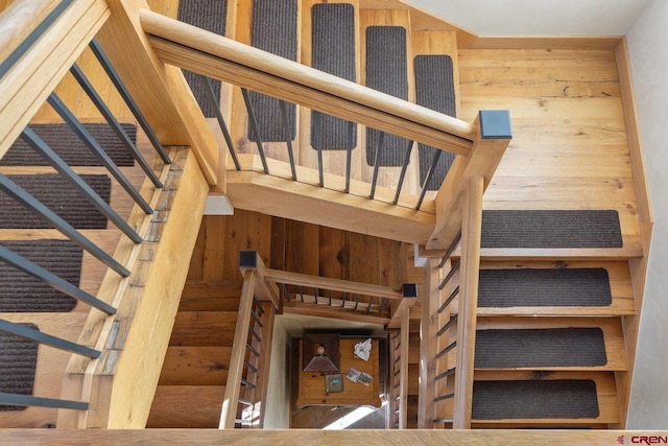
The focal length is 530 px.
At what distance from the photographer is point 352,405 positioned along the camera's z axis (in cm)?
500

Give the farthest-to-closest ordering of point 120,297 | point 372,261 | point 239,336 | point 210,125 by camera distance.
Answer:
point 372,261 > point 239,336 > point 210,125 > point 120,297

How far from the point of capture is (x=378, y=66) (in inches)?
114

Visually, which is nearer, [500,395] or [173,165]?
[173,165]

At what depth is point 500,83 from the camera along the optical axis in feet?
10.2

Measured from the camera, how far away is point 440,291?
99.7 inches

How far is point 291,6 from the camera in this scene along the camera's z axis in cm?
278

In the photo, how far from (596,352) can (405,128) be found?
190cm

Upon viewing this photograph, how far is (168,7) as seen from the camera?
2604mm

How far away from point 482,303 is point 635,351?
2.64 feet

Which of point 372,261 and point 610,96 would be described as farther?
point 372,261

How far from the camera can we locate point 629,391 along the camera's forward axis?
107 inches

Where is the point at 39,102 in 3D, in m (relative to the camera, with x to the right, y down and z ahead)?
(-0.52, -0.21, 0.93)

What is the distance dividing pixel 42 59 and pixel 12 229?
3.06 ft

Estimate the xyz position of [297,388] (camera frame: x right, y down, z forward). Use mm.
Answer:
(-352, 1610, 5219)

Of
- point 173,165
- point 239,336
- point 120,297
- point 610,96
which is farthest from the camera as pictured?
point 610,96

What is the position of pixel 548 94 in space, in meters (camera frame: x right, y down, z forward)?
(1.24, -0.74, 3.09)

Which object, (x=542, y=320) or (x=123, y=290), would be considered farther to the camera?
(x=542, y=320)

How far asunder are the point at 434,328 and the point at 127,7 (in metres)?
1.92

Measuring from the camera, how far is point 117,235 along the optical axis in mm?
1618

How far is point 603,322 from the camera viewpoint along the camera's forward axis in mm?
2807

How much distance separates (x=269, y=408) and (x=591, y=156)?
9.18ft

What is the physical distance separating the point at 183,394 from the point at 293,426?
8.64 feet
